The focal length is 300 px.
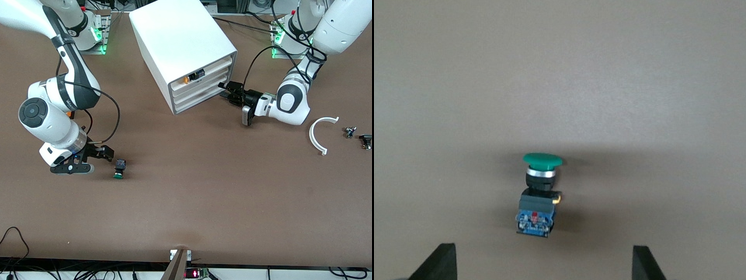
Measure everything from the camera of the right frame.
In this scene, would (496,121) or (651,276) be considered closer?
(651,276)

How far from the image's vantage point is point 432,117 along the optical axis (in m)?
0.332

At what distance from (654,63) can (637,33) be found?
0.115 ft

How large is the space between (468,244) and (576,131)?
0.567ft

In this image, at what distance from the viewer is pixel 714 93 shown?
0.296 m

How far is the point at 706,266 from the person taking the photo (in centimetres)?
30.5

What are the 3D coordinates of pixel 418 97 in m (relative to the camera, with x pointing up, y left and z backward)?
(0.046, 0.155, -0.332)

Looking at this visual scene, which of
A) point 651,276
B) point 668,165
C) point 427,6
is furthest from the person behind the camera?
point 427,6

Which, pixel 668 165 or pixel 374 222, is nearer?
pixel 668 165

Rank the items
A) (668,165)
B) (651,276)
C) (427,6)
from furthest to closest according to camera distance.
1. (427,6)
2. (668,165)
3. (651,276)

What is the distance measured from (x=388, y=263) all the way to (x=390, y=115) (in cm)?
17.0

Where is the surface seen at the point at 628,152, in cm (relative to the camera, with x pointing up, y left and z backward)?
(-1.2, -7.1, -30.9)

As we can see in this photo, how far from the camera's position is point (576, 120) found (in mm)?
313

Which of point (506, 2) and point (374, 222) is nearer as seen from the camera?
point (506, 2)

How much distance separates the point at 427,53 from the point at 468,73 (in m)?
0.051

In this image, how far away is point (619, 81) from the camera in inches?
12.05

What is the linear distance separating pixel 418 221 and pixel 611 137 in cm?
23.6

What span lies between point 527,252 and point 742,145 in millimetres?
249

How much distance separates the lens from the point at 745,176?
296mm

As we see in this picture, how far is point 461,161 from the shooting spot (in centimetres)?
33.0

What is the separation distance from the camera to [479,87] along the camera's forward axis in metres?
0.324

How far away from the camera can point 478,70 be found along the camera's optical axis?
323mm

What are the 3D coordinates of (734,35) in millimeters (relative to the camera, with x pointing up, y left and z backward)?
(103, -172, -291)
